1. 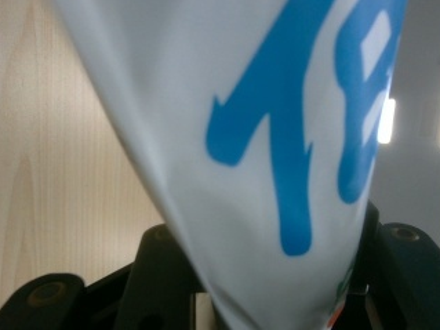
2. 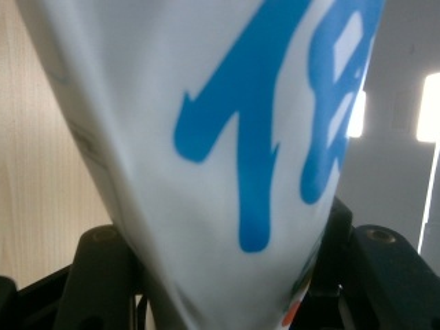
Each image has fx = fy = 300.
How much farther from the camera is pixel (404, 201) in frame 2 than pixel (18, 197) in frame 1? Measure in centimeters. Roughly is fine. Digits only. 149
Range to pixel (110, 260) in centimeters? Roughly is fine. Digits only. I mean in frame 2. 6
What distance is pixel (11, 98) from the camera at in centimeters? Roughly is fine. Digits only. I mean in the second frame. 17
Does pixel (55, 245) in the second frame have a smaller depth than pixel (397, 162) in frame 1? yes
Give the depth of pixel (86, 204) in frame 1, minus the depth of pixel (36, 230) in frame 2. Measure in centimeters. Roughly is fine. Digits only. 4
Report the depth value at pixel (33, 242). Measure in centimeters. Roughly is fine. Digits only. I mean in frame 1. 20
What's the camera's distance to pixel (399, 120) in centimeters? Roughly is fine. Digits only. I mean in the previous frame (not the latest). 158
